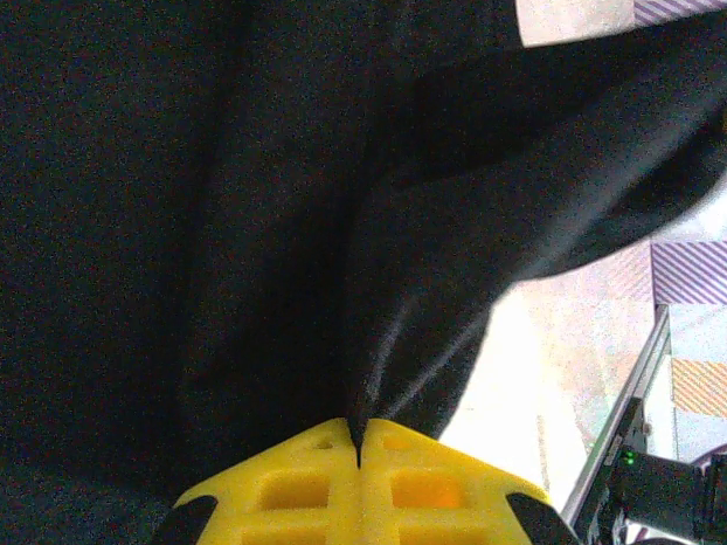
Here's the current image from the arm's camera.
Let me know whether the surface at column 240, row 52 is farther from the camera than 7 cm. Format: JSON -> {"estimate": true}
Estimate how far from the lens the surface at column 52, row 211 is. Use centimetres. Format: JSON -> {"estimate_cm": 10.6}
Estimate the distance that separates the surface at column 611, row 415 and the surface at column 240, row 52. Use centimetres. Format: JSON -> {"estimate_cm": 45.7}
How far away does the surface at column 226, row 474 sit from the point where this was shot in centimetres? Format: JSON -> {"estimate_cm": 6.8}
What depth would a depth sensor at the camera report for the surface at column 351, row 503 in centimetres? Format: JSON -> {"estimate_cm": 6.2}
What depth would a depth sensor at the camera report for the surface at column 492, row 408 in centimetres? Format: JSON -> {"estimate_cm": 25.6}
